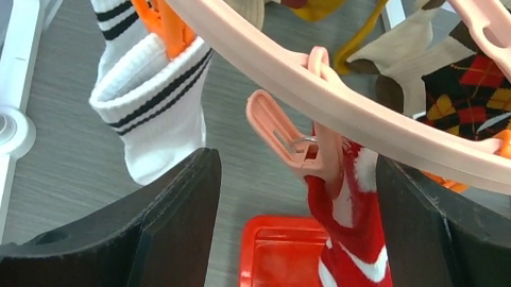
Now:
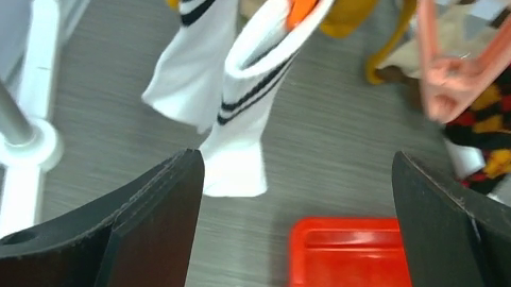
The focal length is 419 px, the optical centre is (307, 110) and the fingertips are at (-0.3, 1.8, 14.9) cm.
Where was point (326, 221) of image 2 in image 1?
[282, 217]
